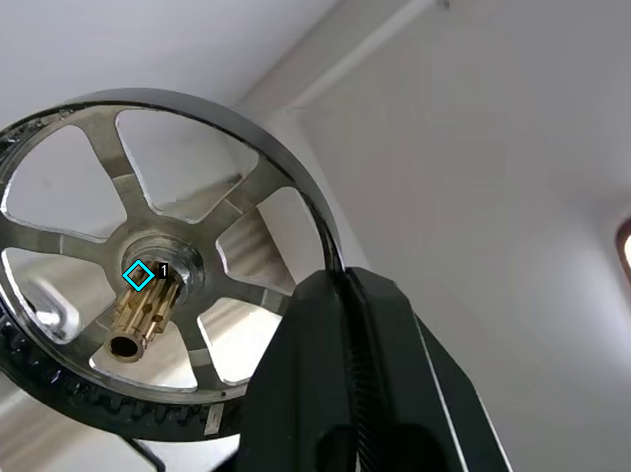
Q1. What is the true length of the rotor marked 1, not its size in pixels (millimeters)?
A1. Around 25 mm, longest side.

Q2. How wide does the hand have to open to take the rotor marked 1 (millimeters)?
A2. I'd say 12 mm.

